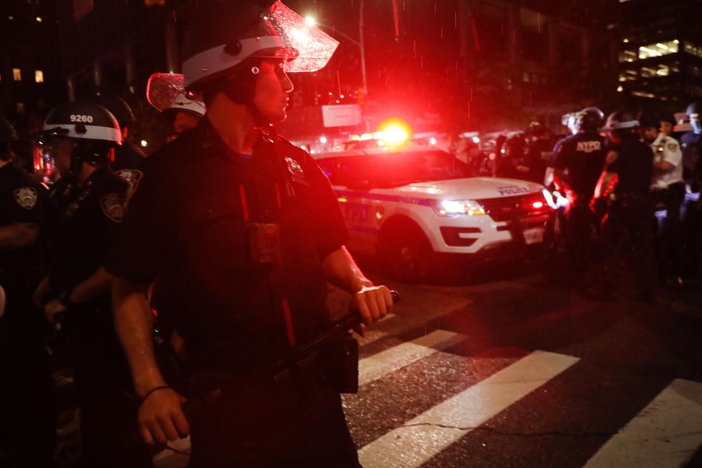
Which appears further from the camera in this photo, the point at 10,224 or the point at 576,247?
the point at 576,247

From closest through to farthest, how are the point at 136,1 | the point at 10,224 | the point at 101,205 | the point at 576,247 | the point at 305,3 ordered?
the point at 101,205 < the point at 10,224 < the point at 576,247 < the point at 305,3 < the point at 136,1

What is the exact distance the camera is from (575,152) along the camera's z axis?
6.86 metres

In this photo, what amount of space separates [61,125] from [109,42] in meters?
56.7

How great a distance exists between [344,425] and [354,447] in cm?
8

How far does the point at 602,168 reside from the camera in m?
6.87

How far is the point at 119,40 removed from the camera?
1993 inches

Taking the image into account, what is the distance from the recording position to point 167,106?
10.3ft

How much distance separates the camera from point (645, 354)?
4.84 m

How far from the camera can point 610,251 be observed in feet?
21.0

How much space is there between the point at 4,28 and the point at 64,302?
72532mm

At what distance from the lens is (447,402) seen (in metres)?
4.14

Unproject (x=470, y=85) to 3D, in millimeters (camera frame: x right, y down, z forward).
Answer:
(7062, -8798, 33688)

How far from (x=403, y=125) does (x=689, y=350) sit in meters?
9.29

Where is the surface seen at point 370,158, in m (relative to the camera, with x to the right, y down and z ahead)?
(0.30, -1.19, 8.89)

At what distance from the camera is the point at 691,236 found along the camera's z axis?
289 inches

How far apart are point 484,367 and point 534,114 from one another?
3698 cm

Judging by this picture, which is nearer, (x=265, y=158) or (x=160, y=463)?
(x=265, y=158)

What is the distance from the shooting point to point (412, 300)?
277 inches

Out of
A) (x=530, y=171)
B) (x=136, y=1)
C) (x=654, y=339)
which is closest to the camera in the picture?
(x=654, y=339)

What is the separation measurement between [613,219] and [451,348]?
2585 mm

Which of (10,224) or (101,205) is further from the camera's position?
(10,224)

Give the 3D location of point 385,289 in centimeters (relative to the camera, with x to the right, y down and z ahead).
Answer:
(11, 18, 180)
